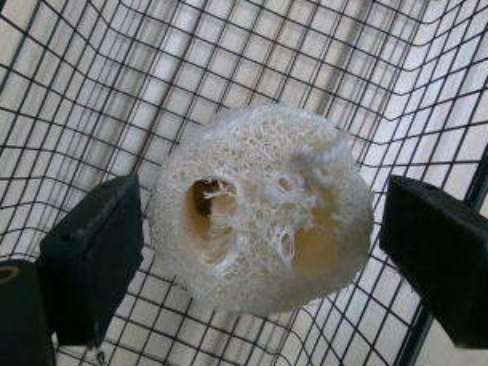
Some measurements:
2.9 inches of clearance, enough for the pale round loofah sponge located at [261, 213]? Return a boolean.
Answer: True
The pale round loofah sponge located at [261, 213] is how far from the camera in inches? Leave out the unit.
Answer: 3.6
